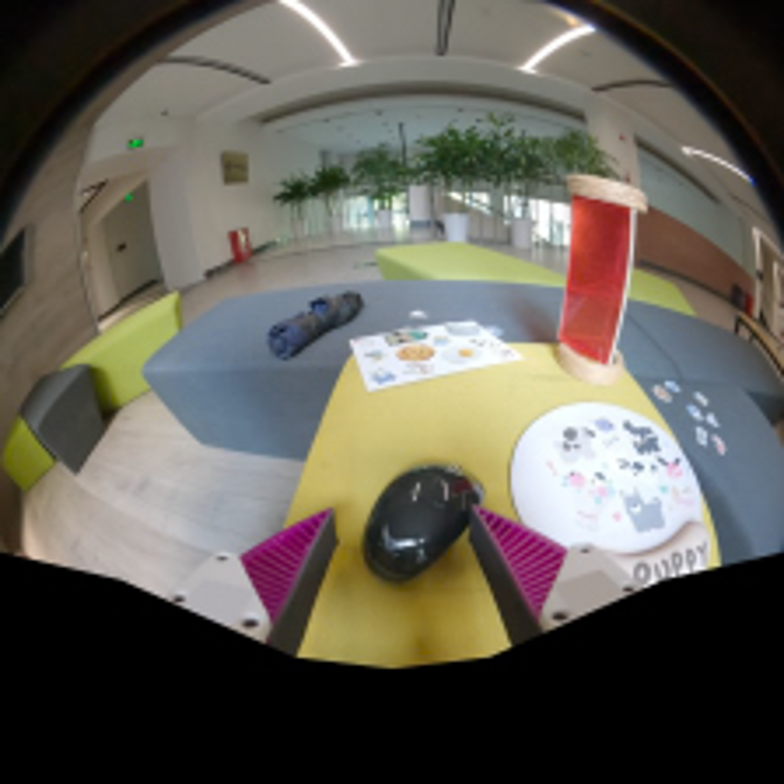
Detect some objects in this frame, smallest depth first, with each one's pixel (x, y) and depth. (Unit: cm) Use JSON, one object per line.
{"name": "black computer mouse", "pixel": [425, 509], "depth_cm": 17.8}
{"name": "small sticker", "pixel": [383, 376], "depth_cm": 37.3}
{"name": "white sticker sheet", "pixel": [411, 355], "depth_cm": 40.8}
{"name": "folded blue umbrella", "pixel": [292, 334], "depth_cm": 51.9}
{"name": "green upholstered bench", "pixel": [439, 260], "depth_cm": 106.3}
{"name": "green potted plant", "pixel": [453, 159], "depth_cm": 282.1}
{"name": "red fire extinguisher box", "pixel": [239, 239], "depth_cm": 421.3}
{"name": "green potted plant", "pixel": [379, 173], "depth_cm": 479.6}
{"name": "green potted plant", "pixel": [327, 183], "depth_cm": 496.6}
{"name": "green potted plant", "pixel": [292, 194], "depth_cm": 508.0}

